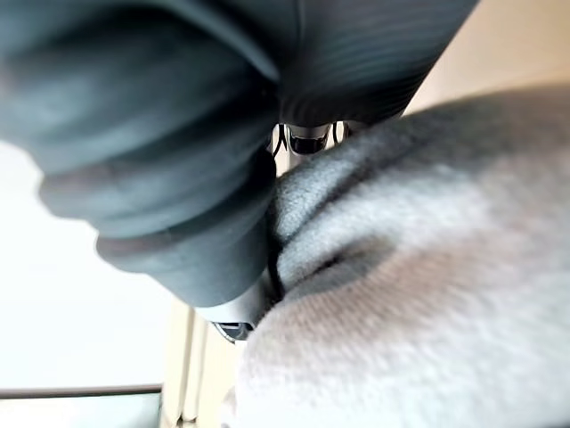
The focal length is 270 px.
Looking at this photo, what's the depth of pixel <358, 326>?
57mm
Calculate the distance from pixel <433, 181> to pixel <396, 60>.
30mm
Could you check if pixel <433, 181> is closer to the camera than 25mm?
No
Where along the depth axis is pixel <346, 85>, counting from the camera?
69mm
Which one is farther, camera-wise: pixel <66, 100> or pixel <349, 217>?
Pixel <349, 217>
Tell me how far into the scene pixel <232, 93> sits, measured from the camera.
49mm
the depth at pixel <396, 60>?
64mm
